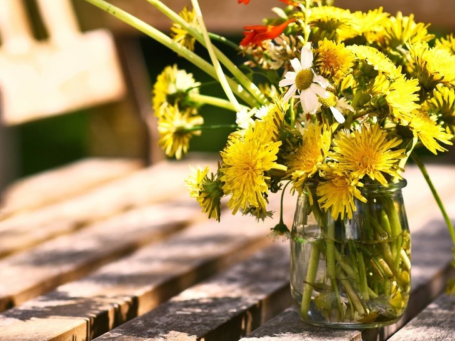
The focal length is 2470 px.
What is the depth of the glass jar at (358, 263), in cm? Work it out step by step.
Endpoints: (366, 185), (366, 328)
Physical span: about 8.8 cm
Span in pixels = 328 - 185 = 143 px
Distance from the camera = focal length * physical span / span in pixels = 2470 * 8.8 / 143 = 152.0 cm
